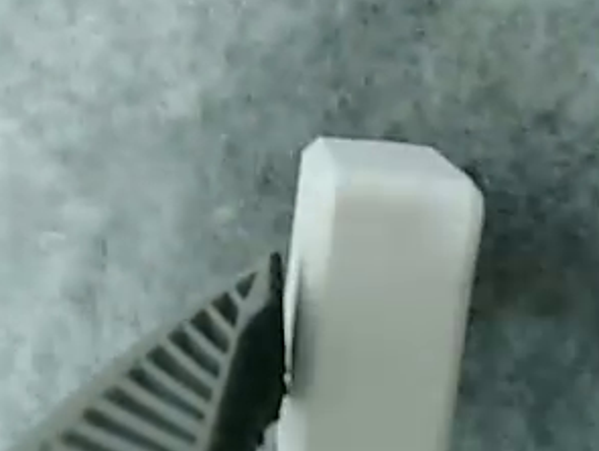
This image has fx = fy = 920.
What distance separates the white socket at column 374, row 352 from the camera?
11.4 centimeters
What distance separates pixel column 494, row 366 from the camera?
13.4 centimeters
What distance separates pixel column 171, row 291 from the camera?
15.0 centimeters
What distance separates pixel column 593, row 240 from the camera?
12.5 centimeters
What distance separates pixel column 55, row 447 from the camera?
9.4 centimeters
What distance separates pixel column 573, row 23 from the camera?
12.0 centimeters
